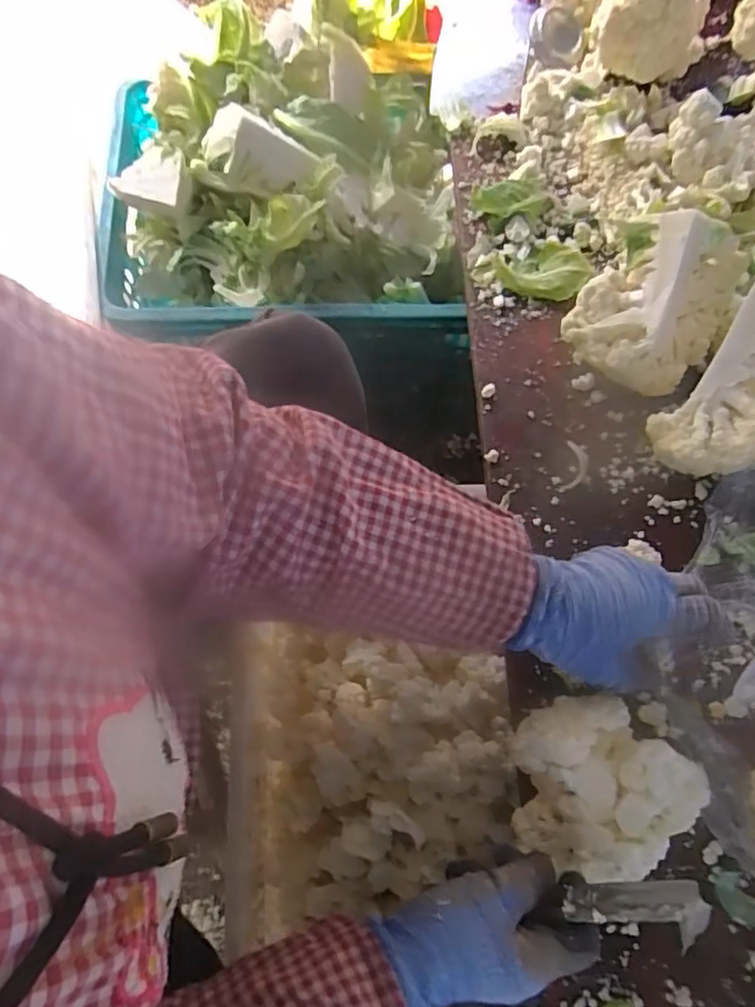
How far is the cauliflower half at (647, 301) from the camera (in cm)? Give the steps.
Opposite edges: (583, 363), (727, 226)
True size ≈ 16.0 cm
Size in pixels = √((727 - 583)² + (363 - 226)²) = 199 px
Focal length ≈ 610 px
Distance from the camera = focal length × true size / size in pixels = 610 × 16.0 / 199 = 49.0 cm
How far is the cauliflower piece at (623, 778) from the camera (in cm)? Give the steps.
Opposite edges: (514, 811), (702, 811)
True size ≈ 12.4 cm
Size in pixels = 702 - 514 = 188 px
Distance from the camera = focal length × true size / size in pixels = 610 × 12.4 / 188 = 40.2 cm
